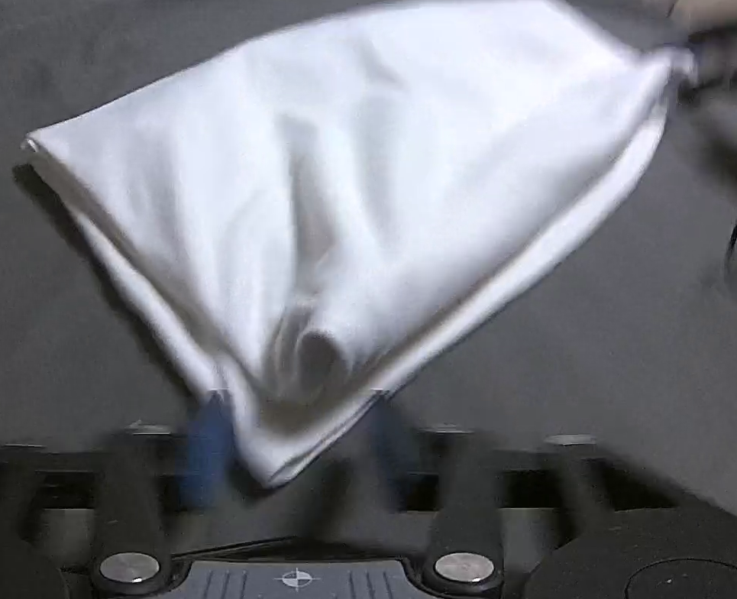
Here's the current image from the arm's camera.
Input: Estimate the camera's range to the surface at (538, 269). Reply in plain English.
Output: The distance from the camera to the surface at (538, 269) is 26.9 cm.
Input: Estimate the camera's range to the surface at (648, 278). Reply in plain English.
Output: The distance from the camera to the surface at (648, 278) is 29.7 cm.
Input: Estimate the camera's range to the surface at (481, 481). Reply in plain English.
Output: The distance from the camera to the surface at (481, 481) is 8.6 cm.
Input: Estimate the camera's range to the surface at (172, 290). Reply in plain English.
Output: The distance from the camera to the surface at (172, 290) is 18.2 cm.
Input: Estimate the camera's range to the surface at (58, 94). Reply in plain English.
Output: The distance from the camera to the surface at (58, 94) is 29.6 cm.
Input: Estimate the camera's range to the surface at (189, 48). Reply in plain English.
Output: The distance from the camera to the surface at (189, 48) is 35.5 cm.
